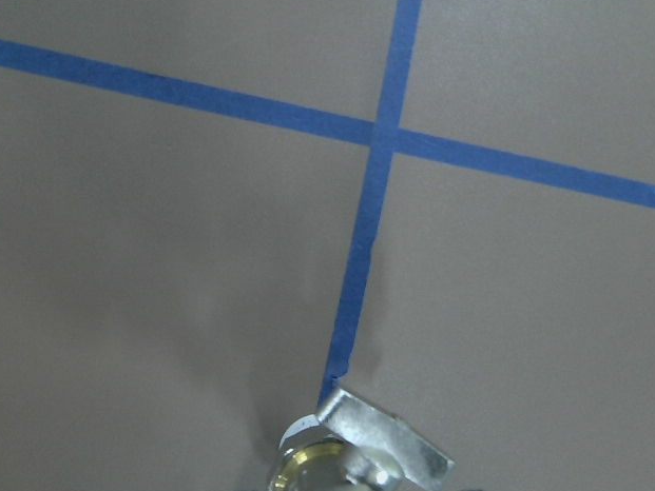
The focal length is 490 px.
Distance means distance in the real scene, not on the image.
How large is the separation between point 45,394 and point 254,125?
0.138 m

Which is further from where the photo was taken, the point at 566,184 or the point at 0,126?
the point at 566,184

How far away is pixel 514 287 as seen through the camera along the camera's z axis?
21.4 centimetres

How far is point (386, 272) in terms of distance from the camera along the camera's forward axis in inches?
8.17

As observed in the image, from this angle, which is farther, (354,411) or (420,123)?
(420,123)

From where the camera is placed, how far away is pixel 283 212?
7.93 inches

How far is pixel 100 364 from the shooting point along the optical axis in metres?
0.199

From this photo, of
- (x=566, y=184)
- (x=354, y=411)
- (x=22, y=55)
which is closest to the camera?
(x=354, y=411)

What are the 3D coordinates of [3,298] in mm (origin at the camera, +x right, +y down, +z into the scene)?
(-129, 21, 193)

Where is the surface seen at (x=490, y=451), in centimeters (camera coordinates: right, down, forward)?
(7.3, 9.2, 21.9)

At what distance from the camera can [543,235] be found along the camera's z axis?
0.213m

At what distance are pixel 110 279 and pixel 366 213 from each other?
0.353 ft

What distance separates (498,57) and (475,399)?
0.147 meters

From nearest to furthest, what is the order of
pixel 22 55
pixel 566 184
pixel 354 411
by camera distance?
pixel 354 411
pixel 22 55
pixel 566 184

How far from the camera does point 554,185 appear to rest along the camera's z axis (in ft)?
0.696

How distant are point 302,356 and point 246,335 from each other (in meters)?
0.025

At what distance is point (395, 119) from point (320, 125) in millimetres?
31

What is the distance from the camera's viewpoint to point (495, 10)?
204 millimetres

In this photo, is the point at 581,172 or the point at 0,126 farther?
the point at 581,172

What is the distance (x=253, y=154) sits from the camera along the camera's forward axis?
198mm

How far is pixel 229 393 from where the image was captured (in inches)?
8.06

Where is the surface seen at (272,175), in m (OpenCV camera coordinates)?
(-0.022, -0.029, 0.200)

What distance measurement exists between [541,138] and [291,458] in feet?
0.540
